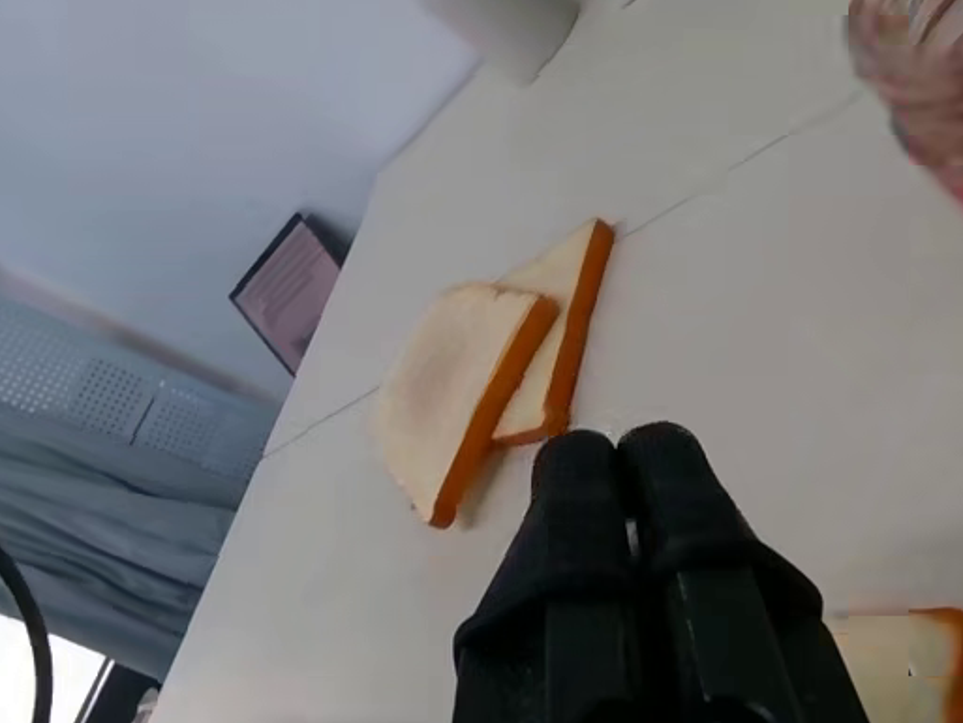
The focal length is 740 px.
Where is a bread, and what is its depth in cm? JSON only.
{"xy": [445, 395], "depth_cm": 35.3}
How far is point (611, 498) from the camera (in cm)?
7.9
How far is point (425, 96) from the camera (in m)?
0.787
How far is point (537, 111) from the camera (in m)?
0.524
